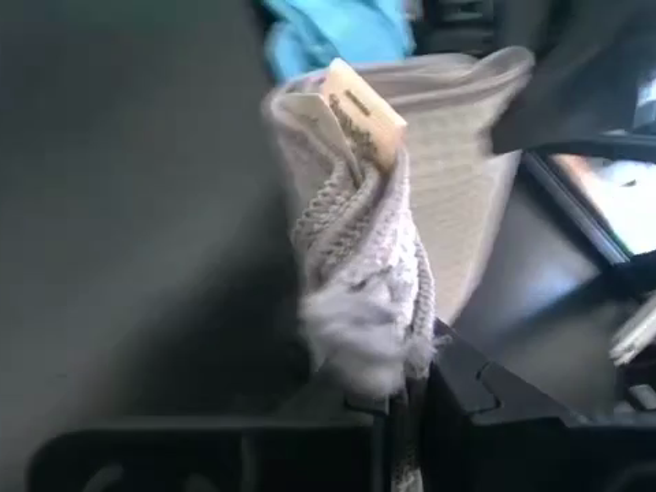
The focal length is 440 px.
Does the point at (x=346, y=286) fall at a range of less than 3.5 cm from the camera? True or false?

false

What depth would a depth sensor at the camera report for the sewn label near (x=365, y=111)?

Looks like 9.9 cm.

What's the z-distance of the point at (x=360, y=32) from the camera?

The depth is 37.6 cm.

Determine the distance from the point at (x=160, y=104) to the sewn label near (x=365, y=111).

Best guess: 22.8 cm.

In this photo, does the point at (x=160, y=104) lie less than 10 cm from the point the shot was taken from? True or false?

false

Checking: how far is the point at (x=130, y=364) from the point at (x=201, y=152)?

It comes to 13.9 cm.

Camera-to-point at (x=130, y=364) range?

That's 20.8 cm.

